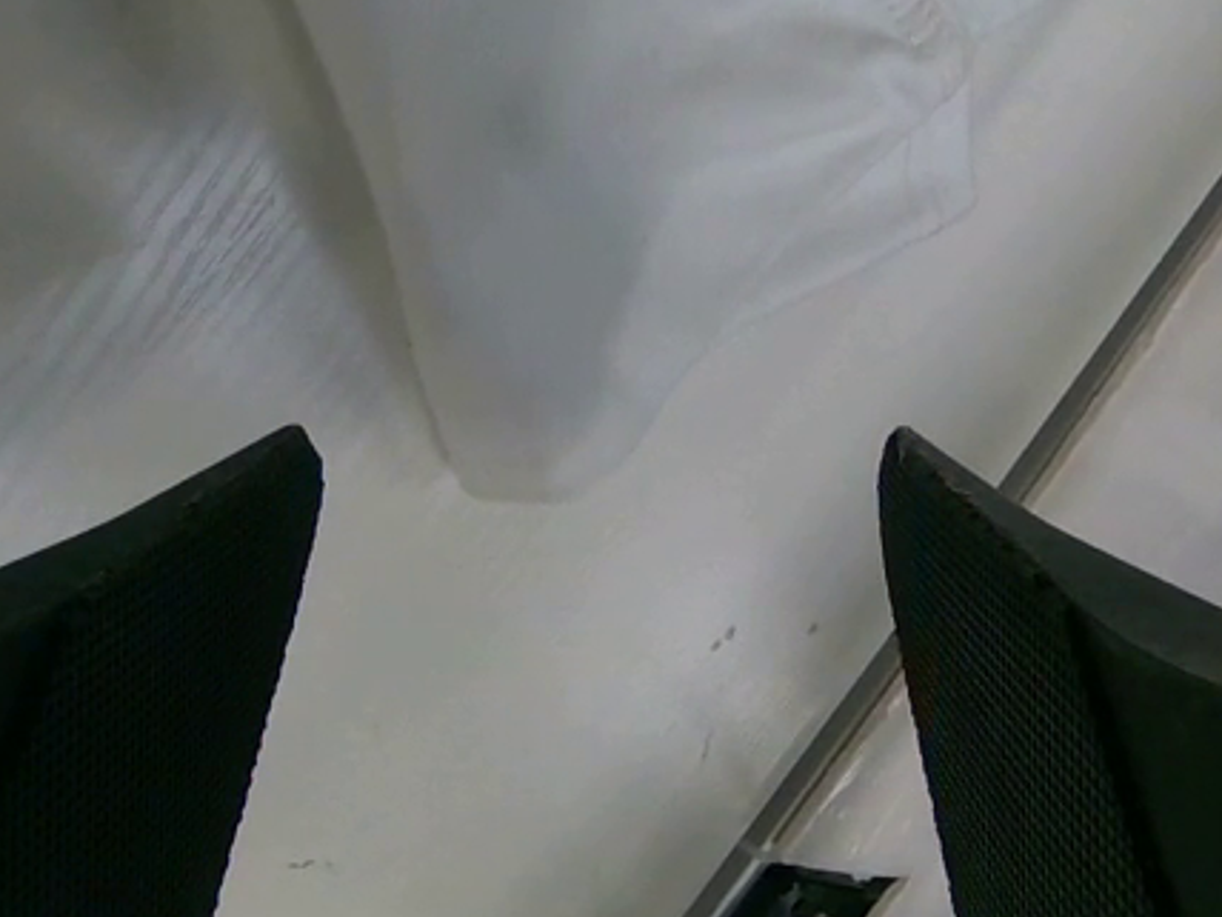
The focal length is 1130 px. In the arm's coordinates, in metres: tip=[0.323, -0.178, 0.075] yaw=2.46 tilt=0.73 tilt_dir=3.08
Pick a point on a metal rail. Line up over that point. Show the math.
Metal rail: at (1183, 255)
Where the gripper would land: (393, 278)
Offset right in the picture ~ 0.286 m
Offset up in the picture ~ -0.073 m, after correcting for the viewing angle (in raw pixels, the point is above the landing spot)
Picture right, in the arm's axes = (cos(yaw), sin(yaw)) = (cos(2.46), sin(2.46)) = (-0.777, 0.630)
Picture up, in the arm's axes = (-sin(yaw), cos(yaw)) = (-0.630, -0.777)
Move = offset right * picture right + offset up * picture up = 0.286 * (-0.777, 0.630) + (-0.073) * (-0.630, -0.777) = (-0.176, 0.237) m
New position = tip + move = (0.323, -0.178) + (-0.176, 0.237) = (0.147, 0.059) m
Length of the move = sqrt((-0.176)**2 + 0.237**2) = 0.295 m
Lined up before moving (within 0.02 m)? 0.295 >= 0.02, so no
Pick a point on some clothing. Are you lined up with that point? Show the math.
Clothing: at (581, 24)
Where the gripper would land: (393, 278)
Offset right in the picture ~ 0.038 m
Offset up in the picture ~ 0.039 m
Picture right, in the arm's axes = (cos(yaw), sin(yaw)) = (cos(2.46), sin(2.46)) = (-0.777, 0.630)
Picture up, in the arm's axes = (-sin(yaw), cos(yaw)) = (-0.630, -0.777)
Move = offset right * picture right + offset up * picture up = 0.038 * (-0.777, 0.630) + 0.039 * (-0.630, -0.777) = (-0.054, -0.006) m
New position = tip + move = (0.323, -0.178) + (-0.054, -0.006) = (0.269, -0.184) m
Length of the move = sqrt((-0.054)**2 + (-0.006)**2) = 0.054 m
Lined up (within 0.02 m)? 0.054 >= 0.02, so no
